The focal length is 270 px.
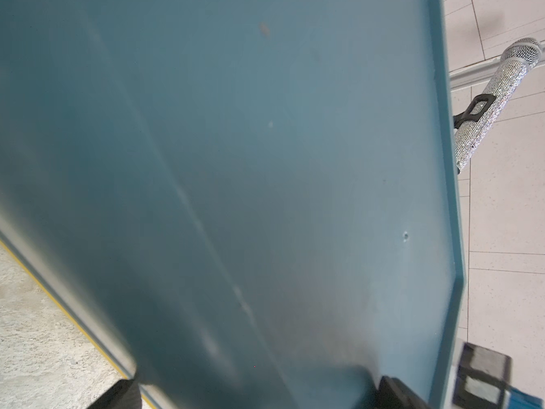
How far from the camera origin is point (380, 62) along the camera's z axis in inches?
3.80

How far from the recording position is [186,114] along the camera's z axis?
0.152ft

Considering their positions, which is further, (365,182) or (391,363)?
(391,363)

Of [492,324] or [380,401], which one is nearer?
[380,401]

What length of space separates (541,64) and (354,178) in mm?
850

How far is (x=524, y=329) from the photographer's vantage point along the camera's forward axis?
69.4 centimetres

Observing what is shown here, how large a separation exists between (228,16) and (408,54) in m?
0.092

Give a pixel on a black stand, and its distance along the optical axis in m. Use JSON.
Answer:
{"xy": [488, 102], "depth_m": 0.560}

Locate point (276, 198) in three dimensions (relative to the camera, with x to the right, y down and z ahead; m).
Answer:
(0.001, -0.001, 0.060)

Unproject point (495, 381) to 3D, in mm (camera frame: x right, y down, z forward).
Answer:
(158, 118, 190)

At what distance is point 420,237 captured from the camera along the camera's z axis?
0.136 meters

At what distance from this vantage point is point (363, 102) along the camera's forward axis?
8.8 centimetres

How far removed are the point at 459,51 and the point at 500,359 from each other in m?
0.713

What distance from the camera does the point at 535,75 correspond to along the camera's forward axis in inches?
27.09

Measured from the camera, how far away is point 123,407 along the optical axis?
7.4cm

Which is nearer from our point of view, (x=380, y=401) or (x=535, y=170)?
(x=380, y=401)

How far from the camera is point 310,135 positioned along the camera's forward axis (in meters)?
0.068

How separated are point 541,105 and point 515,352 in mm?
579
